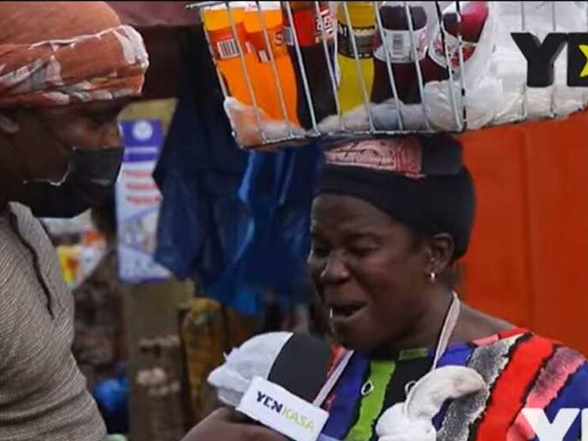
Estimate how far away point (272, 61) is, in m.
2.646
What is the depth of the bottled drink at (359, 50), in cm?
251.4
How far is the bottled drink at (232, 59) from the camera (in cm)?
269.5
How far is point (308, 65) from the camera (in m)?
2.590
